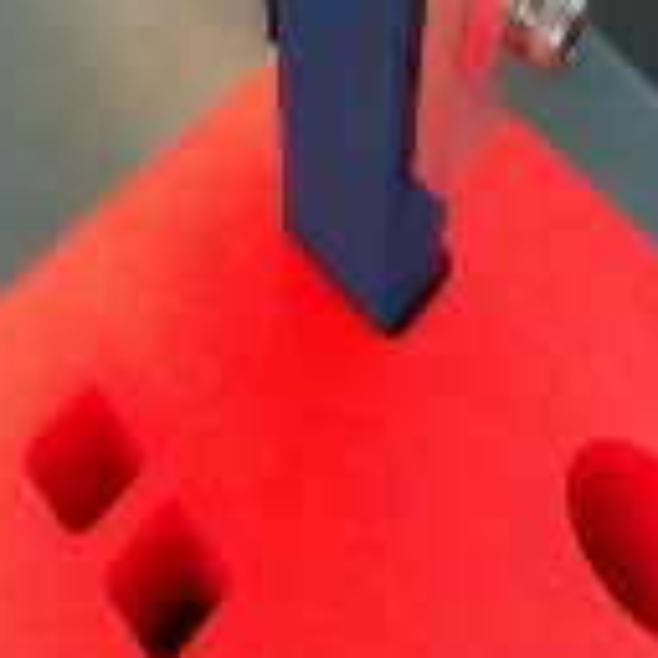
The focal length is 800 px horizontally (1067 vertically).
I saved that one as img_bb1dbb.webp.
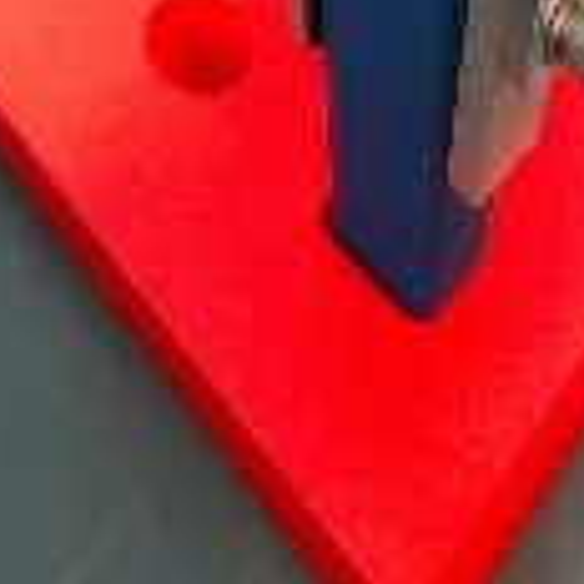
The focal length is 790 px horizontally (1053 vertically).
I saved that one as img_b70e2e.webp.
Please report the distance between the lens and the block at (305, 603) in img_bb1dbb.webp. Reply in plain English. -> In camera coordinates, the block at (305, 603) in img_bb1dbb.webp has a depth of 0.152m.
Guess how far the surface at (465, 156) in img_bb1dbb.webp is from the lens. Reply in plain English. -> In camera coordinates, the surface at (465, 156) in img_bb1dbb.webp has a depth of 0.138m.
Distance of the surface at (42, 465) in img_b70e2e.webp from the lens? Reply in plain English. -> The depth of the surface at (42, 465) in img_b70e2e.webp is 0.235m.
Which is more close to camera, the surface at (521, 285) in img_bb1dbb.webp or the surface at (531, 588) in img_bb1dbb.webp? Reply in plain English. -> Measured from the camera, the closer of the surface at (521, 285) in img_bb1dbb.webp and the surface at (531, 588) in img_bb1dbb.webp is the surface at (531, 588) in img_bb1dbb.webp.
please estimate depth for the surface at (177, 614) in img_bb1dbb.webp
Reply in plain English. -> The camera's distance to the surface at (177, 614) in img_bb1dbb.webp comes out to 0.176m.
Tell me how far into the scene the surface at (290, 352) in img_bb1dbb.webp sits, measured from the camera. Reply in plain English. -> The surface at (290, 352) in img_bb1dbb.webp has a depth from the camera of 0.172m.
